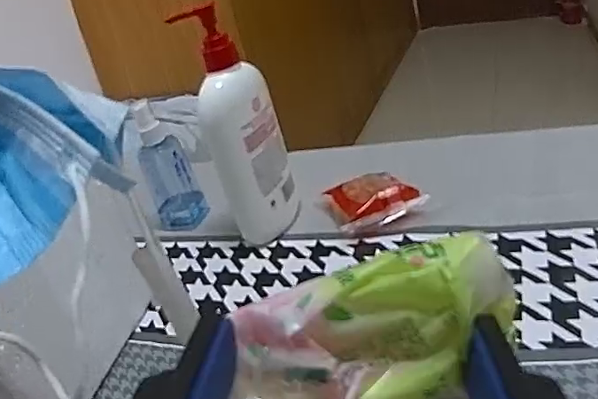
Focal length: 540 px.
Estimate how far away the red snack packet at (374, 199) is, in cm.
44.6
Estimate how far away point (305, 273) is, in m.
0.405
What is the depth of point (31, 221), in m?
0.157
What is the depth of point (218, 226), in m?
0.501
